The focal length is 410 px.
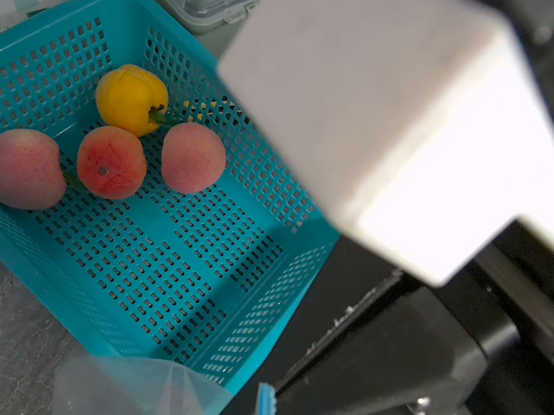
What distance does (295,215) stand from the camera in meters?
0.461

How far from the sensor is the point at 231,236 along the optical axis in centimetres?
46.6

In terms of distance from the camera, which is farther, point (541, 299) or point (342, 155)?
point (541, 299)

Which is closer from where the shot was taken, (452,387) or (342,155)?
(342,155)

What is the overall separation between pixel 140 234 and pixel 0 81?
0.599 ft

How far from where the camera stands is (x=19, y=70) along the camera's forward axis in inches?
15.32

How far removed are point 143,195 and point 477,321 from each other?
410 millimetres

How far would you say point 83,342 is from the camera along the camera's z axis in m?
0.283

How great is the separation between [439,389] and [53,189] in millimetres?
396

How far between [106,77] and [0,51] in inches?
3.95

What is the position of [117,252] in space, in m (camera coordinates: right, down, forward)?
(-0.167, 0.045, 0.421)

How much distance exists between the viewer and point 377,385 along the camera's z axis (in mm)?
103

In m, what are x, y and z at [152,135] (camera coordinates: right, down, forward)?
(-0.147, -0.078, 0.489)

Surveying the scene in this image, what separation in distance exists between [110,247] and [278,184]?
19.0 cm

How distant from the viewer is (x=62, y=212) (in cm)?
42.3

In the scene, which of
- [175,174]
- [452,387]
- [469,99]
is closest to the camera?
[469,99]

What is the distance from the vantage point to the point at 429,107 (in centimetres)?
3.8

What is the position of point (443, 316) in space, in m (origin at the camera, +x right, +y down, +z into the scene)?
(0.042, 0.026, 0.102)

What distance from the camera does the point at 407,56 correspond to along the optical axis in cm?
4.0

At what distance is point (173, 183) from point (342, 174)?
411mm

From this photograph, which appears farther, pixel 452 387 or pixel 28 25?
pixel 28 25

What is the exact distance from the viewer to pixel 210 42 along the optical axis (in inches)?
18.87

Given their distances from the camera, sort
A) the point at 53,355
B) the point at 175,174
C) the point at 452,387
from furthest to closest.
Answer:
the point at 175,174
the point at 53,355
the point at 452,387
